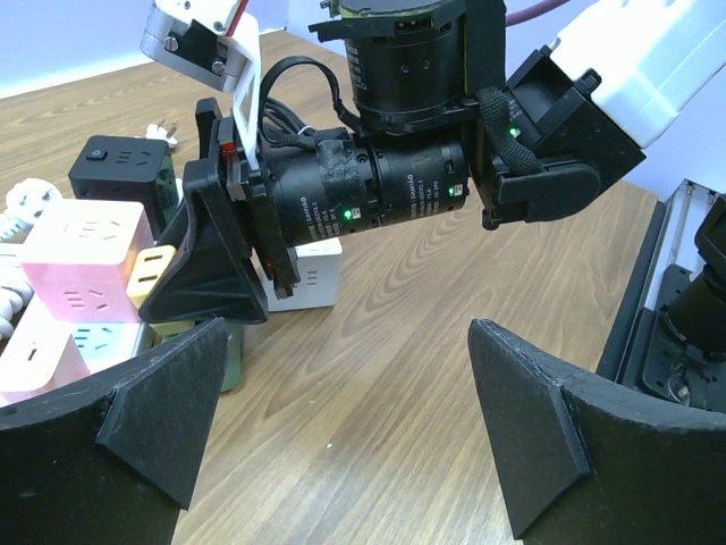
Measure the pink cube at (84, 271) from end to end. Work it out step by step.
Real span ≈ 8.1 cm
Endpoints: (84, 322), (86, 200)
Span in the image = √((86 − 84)² + (322 − 200)²) = 122 px
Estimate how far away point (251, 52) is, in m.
0.190
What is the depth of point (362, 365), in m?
0.345
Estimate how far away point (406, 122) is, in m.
0.208
